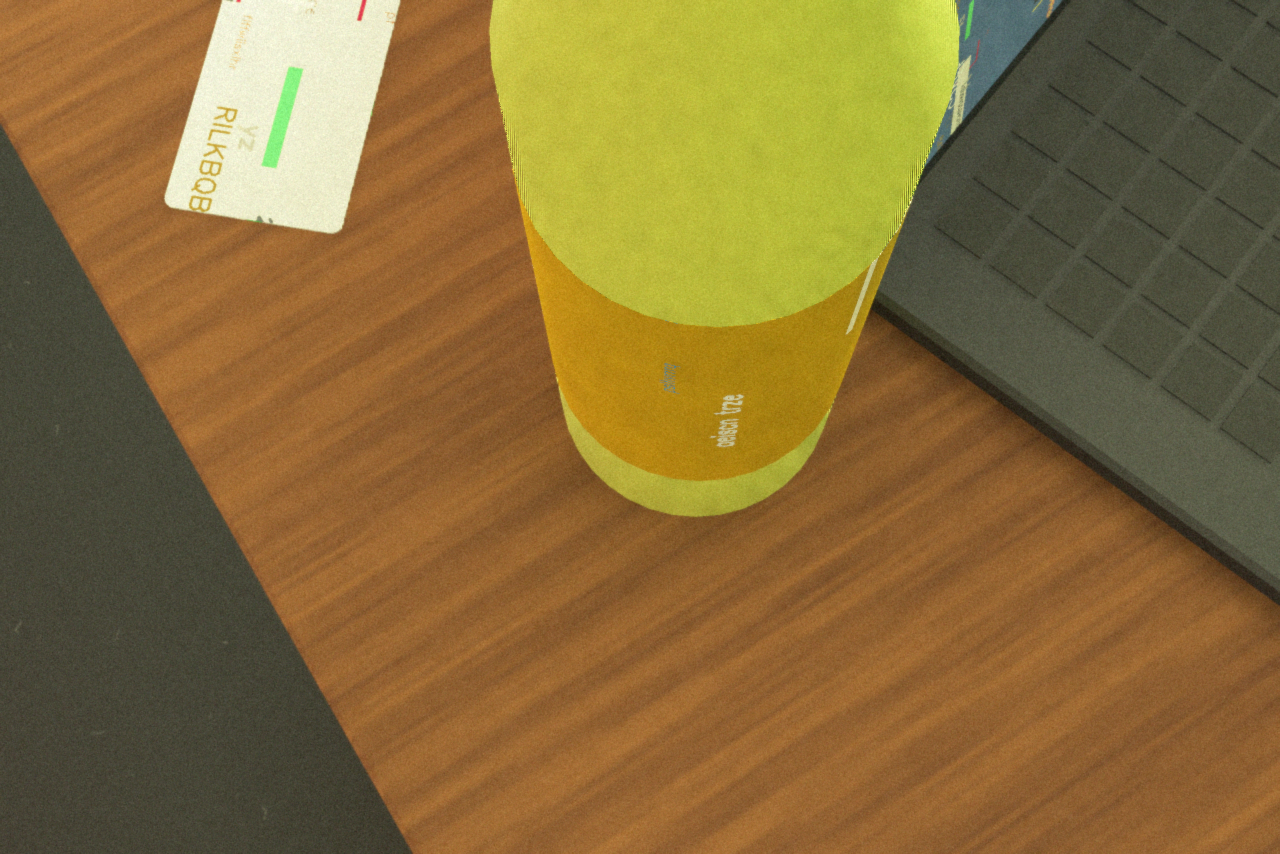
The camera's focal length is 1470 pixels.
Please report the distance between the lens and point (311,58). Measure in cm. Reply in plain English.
Its depth is about 44.6 cm.
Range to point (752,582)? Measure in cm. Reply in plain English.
Estimated at 39.9 cm.
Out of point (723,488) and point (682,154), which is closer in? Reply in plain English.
Point (682,154) is the nearer one.
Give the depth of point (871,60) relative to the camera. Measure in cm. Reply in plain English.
Close to 20.9 cm.
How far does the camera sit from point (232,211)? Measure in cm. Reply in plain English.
Around 43.1 cm.
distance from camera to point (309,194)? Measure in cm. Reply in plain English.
Somewhere near 43.3 cm.
